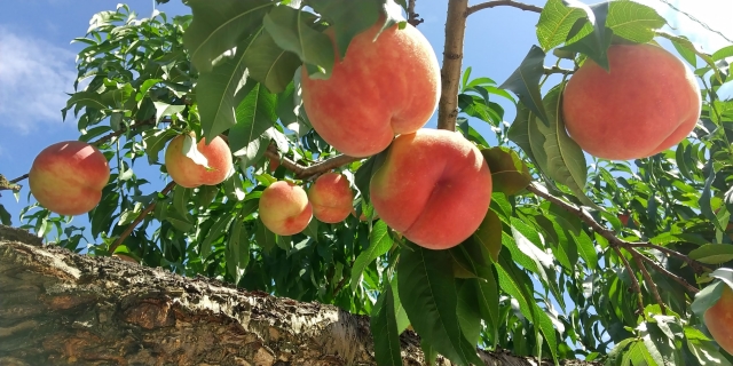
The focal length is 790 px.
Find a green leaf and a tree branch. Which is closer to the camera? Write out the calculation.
Green leaf: at (559, 149), depth ≈ 49.8 cm
Tree branch: at (612, 236), depth ≈ 66.9 cm
Compare the depths: 49.8 < 66.9
Answer: green leaf
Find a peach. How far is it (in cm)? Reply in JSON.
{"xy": [375, 90], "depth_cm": 45.2}
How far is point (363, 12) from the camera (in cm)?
41.5
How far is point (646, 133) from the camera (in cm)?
47.7
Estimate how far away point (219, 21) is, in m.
0.452
